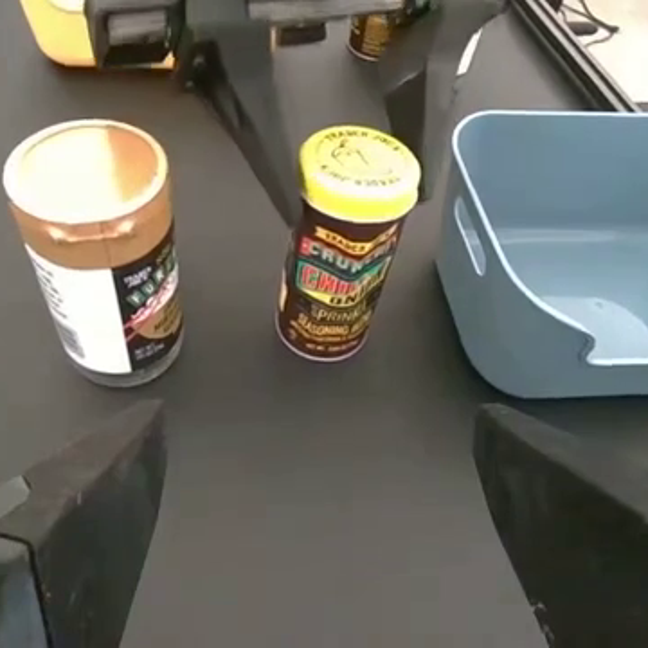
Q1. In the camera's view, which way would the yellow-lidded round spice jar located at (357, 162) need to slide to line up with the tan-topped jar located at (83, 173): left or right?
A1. left

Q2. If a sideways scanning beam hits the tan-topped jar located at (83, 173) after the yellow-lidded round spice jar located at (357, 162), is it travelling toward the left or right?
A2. left

